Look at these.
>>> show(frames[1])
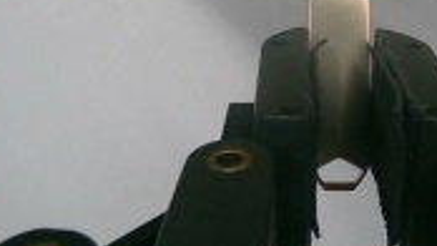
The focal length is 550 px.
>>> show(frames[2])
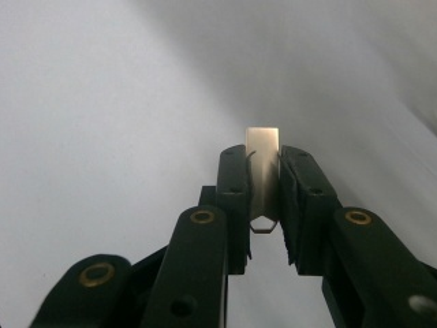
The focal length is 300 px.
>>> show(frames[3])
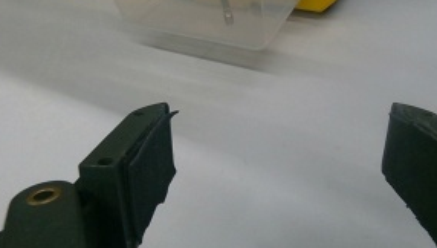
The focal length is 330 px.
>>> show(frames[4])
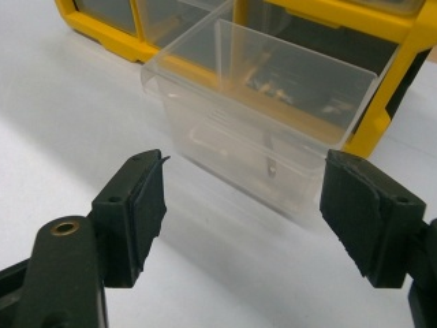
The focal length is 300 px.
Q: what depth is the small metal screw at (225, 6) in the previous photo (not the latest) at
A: Around 0.188 meters.
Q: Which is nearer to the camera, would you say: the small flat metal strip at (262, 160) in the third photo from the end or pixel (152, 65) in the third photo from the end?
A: The small flat metal strip at (262, 160) in the third photo from the end is in front.
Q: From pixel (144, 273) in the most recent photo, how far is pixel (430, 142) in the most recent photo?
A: Roughly 0.273 meters in a straight line.
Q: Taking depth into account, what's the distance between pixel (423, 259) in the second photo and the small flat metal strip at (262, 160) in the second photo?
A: They're about 0.095 meters apart.
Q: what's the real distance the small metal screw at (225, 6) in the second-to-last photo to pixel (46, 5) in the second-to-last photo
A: Roughly 0.249 meters in a straight line.
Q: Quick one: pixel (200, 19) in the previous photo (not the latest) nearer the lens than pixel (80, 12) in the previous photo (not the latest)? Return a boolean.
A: true
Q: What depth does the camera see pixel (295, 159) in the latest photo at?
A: About 0.142 meters from the camera.
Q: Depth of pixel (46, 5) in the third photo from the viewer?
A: Estimated at 0.352 meters.
